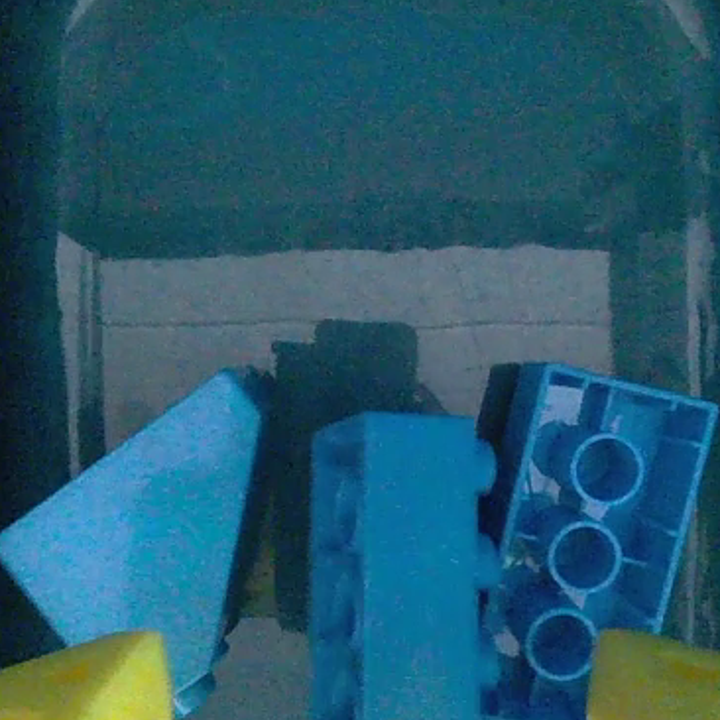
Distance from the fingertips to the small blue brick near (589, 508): 59 millimeters.
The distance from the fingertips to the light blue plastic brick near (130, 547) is 50 millimeters.
